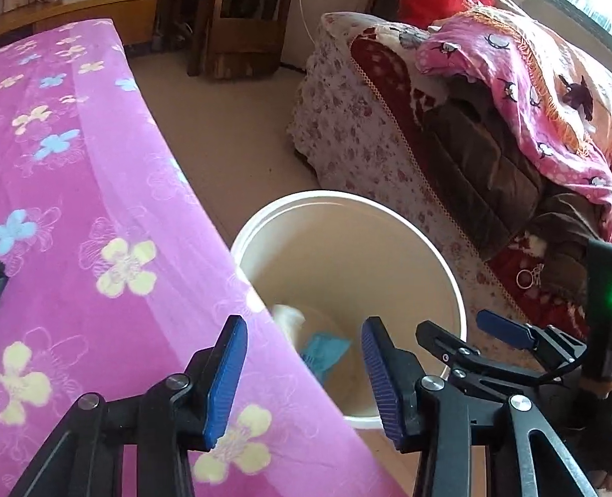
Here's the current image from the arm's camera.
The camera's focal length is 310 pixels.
Of the point at (159, 393) and the point at (216, 141), the lower depth value goes to the point at (159, 393).
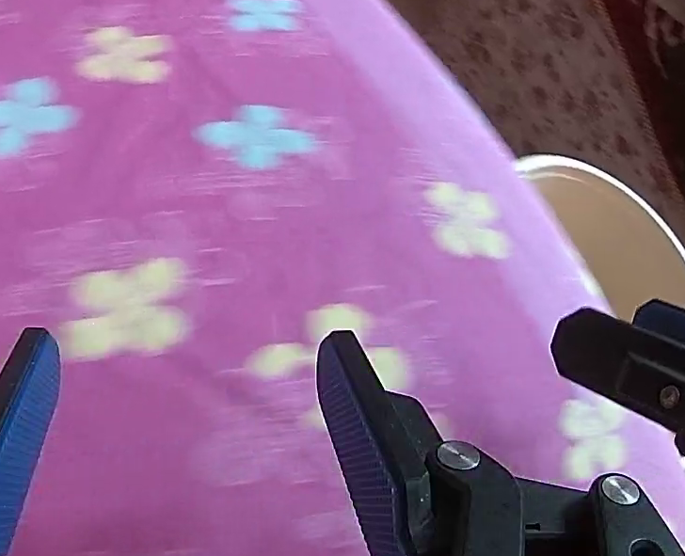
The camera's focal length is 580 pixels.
Of the point at (481, 501) and the point at (97, 82), the lower depth value goes to the point at (481, 501).
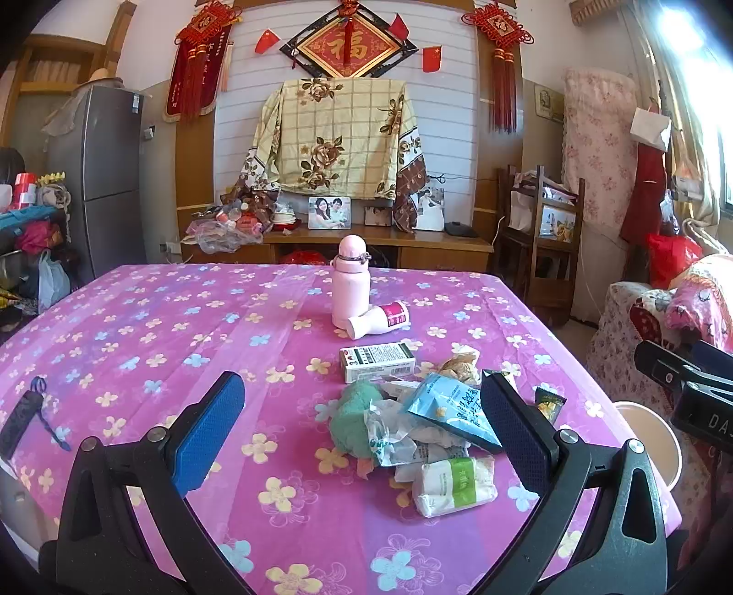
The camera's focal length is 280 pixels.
Of the point at (268, 127) and the point at (445, 518), the lower depth value goes to the point at (445, 518).
